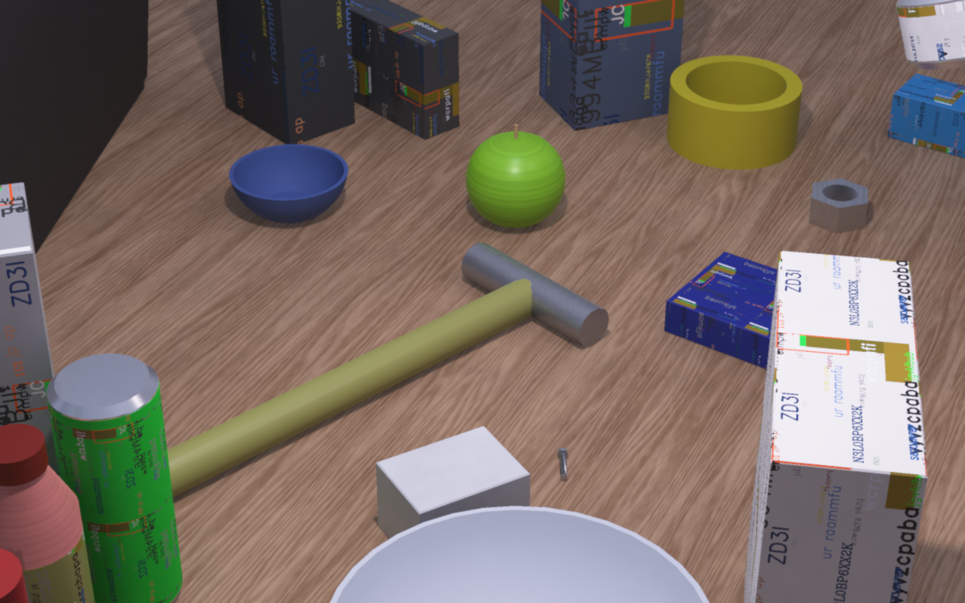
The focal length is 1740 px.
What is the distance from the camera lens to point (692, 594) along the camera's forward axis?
0.837 meters

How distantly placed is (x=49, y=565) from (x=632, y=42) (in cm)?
69.1

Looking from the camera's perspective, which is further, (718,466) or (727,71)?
(727,71)

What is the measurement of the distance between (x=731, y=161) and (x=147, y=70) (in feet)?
1.574

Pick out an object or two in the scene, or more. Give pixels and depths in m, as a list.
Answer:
- box [405,67]: 1.321 m

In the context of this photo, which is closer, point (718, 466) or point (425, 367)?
point (718, 466)

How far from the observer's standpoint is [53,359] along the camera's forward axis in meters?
1.084

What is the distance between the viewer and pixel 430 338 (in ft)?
3.484

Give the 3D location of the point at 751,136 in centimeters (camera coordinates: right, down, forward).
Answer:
(19.8, -12.2, 128.2)

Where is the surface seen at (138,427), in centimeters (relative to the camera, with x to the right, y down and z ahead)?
(-16.3, 6.0, 82.4)

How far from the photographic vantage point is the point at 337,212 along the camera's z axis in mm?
1242

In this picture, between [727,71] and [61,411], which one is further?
[727,71]

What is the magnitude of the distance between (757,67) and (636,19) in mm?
103

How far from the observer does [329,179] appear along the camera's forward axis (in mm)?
1252

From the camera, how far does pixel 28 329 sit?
84.4 centimetres

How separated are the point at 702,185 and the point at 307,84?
0.306 metres

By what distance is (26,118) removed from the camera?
112.0 cm

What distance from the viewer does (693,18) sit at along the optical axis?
1.535m
